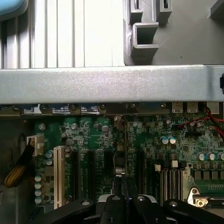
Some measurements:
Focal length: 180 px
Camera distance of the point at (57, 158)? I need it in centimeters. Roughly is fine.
22
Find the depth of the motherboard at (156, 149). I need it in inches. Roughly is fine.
9
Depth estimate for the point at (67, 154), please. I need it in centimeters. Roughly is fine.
23
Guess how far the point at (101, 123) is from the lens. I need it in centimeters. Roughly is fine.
24
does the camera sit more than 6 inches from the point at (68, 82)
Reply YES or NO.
NO
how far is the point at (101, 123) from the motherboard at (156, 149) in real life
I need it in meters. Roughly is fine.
0.08
